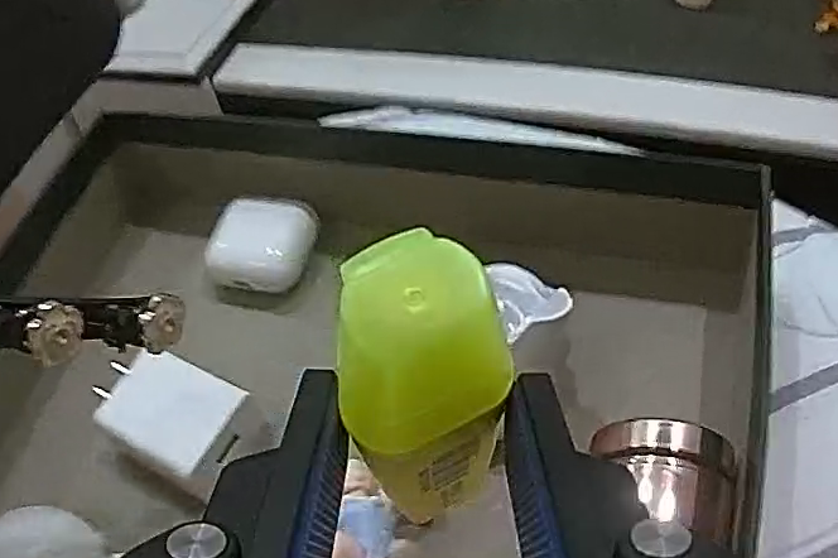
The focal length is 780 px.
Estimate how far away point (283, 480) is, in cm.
9.1
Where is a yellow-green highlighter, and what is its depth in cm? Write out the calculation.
Location: (423, 362)
Edge pixels: (339, 400), (511, 348)
Size in the image = sqrt((511 - 339)^2 + (400 - 348)^2) = 180 px
Actual size: about 2.6 cm
Distance = focal length * actual size / size in the image = 780 * 2.6 / 180 = 11.3 cm
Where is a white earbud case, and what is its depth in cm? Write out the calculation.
Location: (256, 243)
Edge pixels: (252, 291), (268, 199)
Size in the image = sqrt((268 - 252)^2 + (291 - 199)^2) = 93 px
Actual size: about 3.9 cm
Distance = focal length * actual size / size in the image = 780 * 3.9 / 93 = 32.7 cm
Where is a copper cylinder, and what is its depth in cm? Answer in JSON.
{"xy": [668, 475], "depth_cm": 19.5}
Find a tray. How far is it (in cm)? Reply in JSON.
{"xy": [756, 297], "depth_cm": 23.1}
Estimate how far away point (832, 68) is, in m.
0.833
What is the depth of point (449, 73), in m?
0.921
